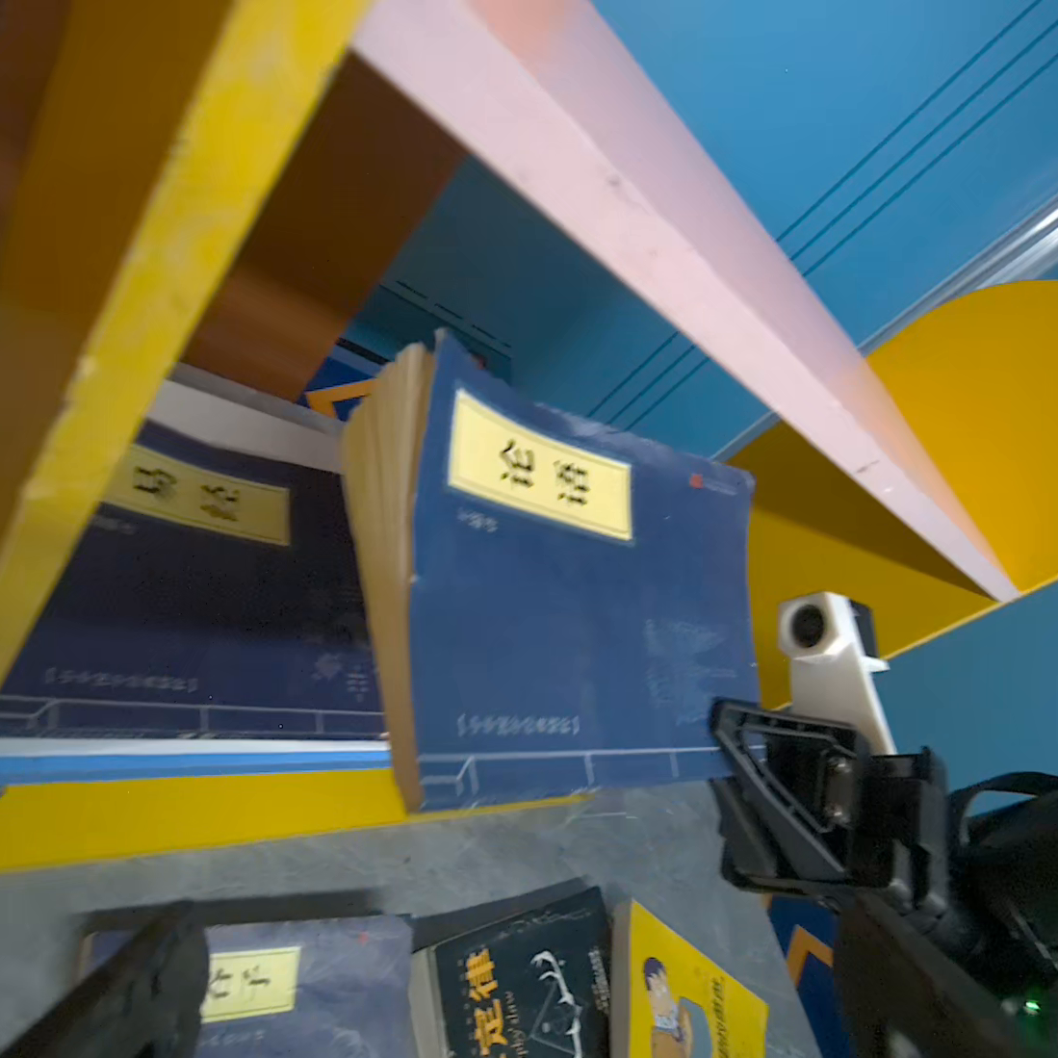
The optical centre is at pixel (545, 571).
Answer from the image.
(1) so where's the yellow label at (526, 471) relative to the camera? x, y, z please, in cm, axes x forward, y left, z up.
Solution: (22.5, 0.0, 3.1)
